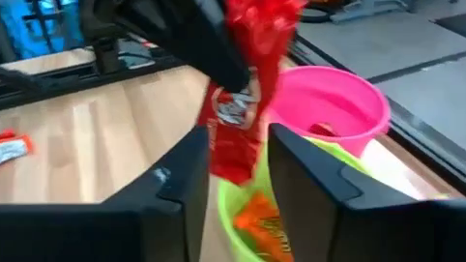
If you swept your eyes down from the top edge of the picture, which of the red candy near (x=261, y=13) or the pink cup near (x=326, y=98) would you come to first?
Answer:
the red candy
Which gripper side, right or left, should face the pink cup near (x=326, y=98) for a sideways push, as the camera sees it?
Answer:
right
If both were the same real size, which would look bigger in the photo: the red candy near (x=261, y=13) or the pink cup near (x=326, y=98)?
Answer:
the red candy
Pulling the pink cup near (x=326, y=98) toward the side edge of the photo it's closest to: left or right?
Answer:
right
